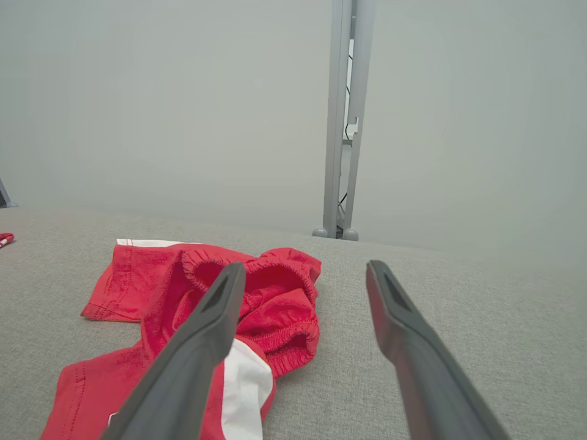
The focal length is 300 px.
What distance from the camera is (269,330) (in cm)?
21.8

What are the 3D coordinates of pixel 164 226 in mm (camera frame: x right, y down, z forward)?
(-203, 11, 476)

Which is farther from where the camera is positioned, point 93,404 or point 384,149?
point 384,149

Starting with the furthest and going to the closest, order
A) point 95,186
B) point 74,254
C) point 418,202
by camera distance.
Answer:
point 95,186 > point 418,202 > point 74,254

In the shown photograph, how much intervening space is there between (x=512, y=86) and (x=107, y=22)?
0.818 meters

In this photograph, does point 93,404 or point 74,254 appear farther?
point 74,254

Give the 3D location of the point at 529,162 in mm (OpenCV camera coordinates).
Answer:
(473, -116, 585)

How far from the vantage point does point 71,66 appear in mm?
678

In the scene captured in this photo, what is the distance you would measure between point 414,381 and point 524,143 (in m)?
0.690

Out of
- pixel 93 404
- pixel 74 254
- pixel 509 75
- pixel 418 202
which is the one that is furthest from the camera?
pixel 418 202

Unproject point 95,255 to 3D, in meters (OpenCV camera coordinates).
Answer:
(-0.247, 0.045, 0.377)

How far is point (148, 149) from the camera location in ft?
2.427

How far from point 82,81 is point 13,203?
1.644 feet

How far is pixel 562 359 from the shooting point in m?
0.249

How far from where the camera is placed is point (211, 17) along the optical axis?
1.927 feet

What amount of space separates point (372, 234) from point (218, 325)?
0.700 m

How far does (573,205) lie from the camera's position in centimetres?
59.9

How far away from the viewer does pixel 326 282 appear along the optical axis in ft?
1.101

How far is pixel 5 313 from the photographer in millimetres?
281

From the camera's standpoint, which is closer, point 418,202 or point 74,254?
point 74,254

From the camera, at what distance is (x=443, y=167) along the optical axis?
0.631m

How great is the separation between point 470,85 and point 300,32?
337mm

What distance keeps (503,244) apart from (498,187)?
142mm
